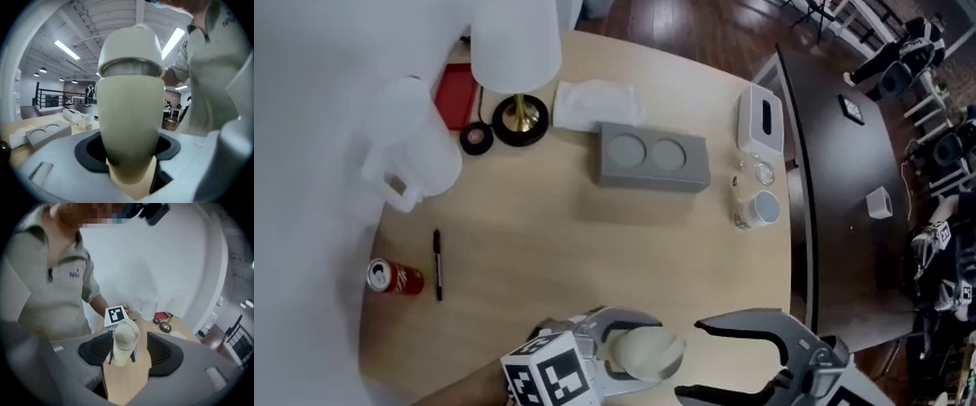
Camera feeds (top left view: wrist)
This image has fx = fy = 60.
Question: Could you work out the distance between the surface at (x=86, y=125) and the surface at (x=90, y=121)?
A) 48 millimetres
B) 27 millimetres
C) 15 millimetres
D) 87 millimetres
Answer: A

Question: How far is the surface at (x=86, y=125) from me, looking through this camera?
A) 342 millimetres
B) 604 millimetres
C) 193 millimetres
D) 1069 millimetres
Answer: A

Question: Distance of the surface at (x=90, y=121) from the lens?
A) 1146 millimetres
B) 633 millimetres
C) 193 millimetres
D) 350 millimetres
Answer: D

